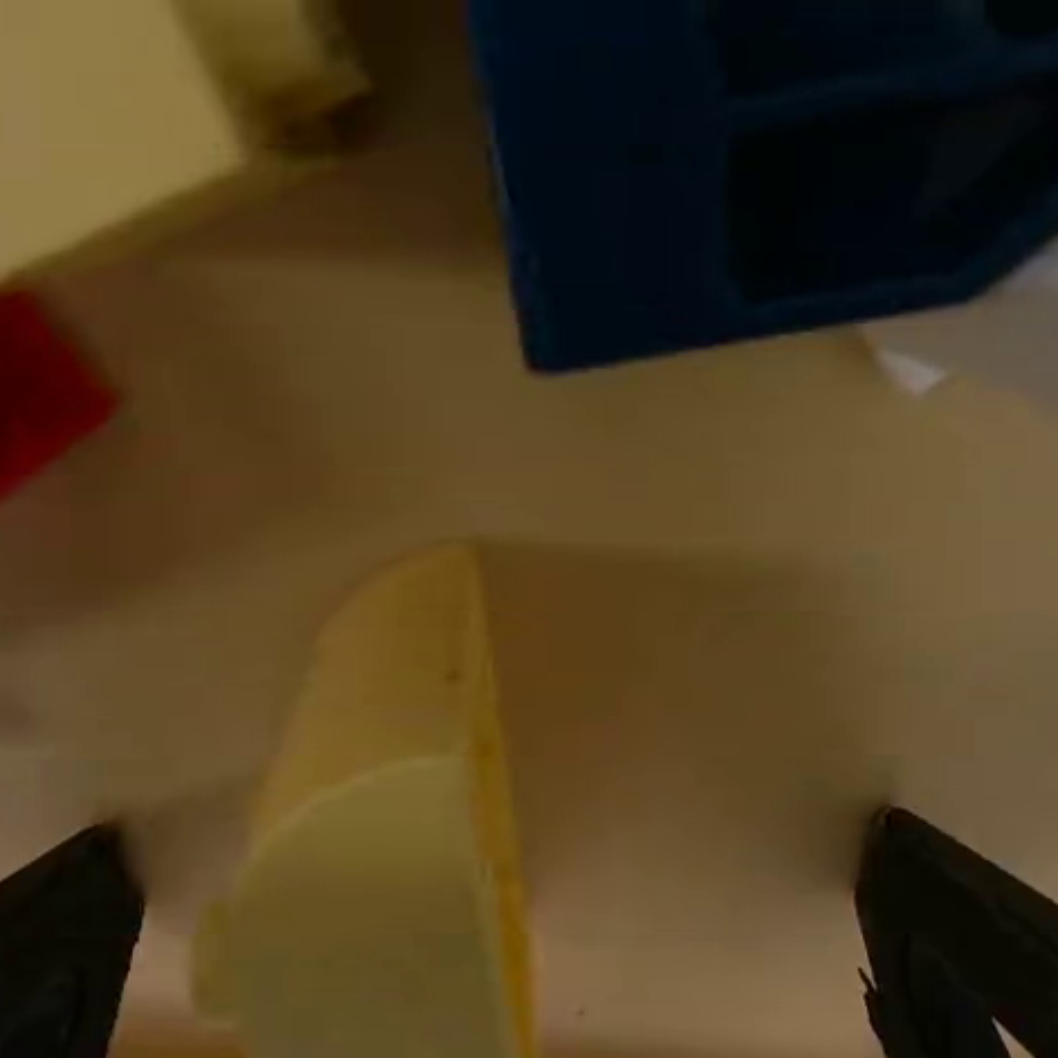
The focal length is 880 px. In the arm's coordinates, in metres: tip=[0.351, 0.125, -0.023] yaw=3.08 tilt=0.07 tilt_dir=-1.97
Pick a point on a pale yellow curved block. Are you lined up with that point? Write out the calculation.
Pale yellow curved block: at (385, 901)
Where the gripper would land: (495, 864)
Error right in the picture: about -0.008 m
Error up in the picture: about 0.026 m (measured parallel to the ground, though from here the point appears below the landing spot)
Picture right, in the arm's axes = (cos(yaw), sin(yaw)) = (cos(3.08), sin(3.08)) = (-0.998, 0.062)
Picture up, in the arm's axes = (-sin(yaw), cos(yaw)) = (-0.062, -0.998)
Move = error right * picture right + error up * picture up = -0.008 * (-0.998, 0.062) + 0.026 * (-0.062, -0.998) = (0.006, -0.026) m
Goal = tip + move = (0.351, 0.125) + (0.006, -0.026) = (0.357, 0.099) m
Distance to move = sqrt(0.006^2 + (-0.026)^2) = 0.027 m
Lined up (within 0.02 m)? 0.027 >= 0.02, so no
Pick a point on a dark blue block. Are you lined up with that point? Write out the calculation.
Dark blue block: at (652, 203)
Where the gripper would land: (495, 864)
Error right in the picture: about 0.006 m
Error up in the picture: about 0.067 m
Picture right, in the arm's axes = (cos(yaw), sin(yaw)) = (cos(3.08), sin(3.08)) = (-0.998, 0.062)
Picture up, in the arm's axes = (-sin(yaw), cos(yaw)) = (-0.062, -0.998)
Move = error right * picture right + error up * picture up = 0.006 * (-0.998, 0.062) + 0.067 * (-0.062, -0.998) = (-0.010, -0.066) m
Goal = tip + move = (0.351, 0.125) + (-0.010, -0.066) = (0.341, 0.059) m
Distance to move = sqrt((-0.010)^2 + (-0.066)^2) = 0.067 m
Lined up (within 0.02 m)? 0.067 >= 0.02, so no
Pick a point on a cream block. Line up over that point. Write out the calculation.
Cream block: at (3, 135)
Where the gripper would land: (495, 864)
Error right in the picture: about -0.022 m
Error up in the picture: about 0.070 m
Picture right, in the arm's axes = (cos(yaw), sin(yaw)) = (cos(3.08), sin(3.08)) = (-0.998, 0.062)
Picture up, in the arm's axes = (-sin(yaw), cos(yaw)) = (-0.062, -0.998)
Move = error right * picture right + error up * picture up = -0.022 * (-0.998, 0.062) + 0.070 * (-0.062, -0.998) = (0.018, -0.071) m
Goal = tip + move = (0.351, 0.125) + (0.018, -0.071) = (0.369, 0.054) m
Distance to move = sqrt(0.018^2 + (-0.071)^2) = 0.073 m
Already lined up (within 0.02 m)? 0.073 >= 0.02, so no
